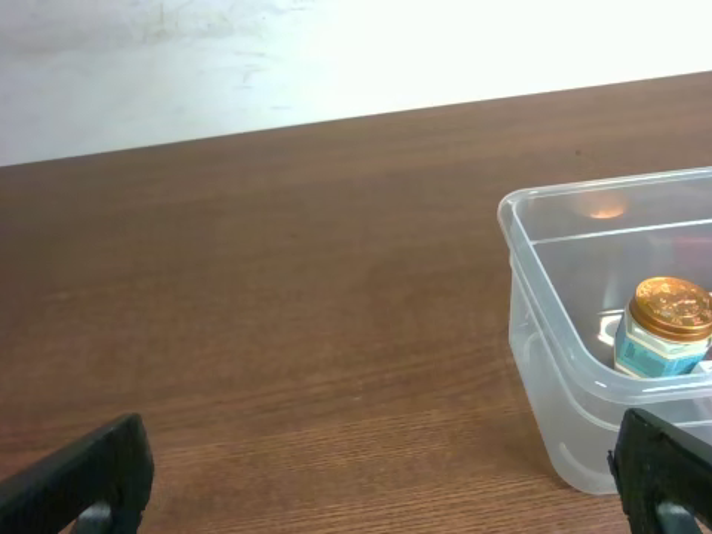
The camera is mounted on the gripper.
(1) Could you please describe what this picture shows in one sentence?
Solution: Two black gripper fingers are seen above a brown wood-grain surface, with a clear plastic bin on the right holding a small jar that has a gold-coloured lid and a blue and white side.
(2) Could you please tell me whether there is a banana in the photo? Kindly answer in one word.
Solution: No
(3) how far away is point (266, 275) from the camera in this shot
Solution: Its depth is about 386 millimeters.
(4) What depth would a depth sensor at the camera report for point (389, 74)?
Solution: About 574 millimeters from the camera.
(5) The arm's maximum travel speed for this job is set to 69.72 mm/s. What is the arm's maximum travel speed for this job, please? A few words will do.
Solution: 69.72 mm/s
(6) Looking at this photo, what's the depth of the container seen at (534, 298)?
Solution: Estimated at 203 millimeters.
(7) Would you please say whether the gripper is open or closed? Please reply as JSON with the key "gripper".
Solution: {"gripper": "open"}
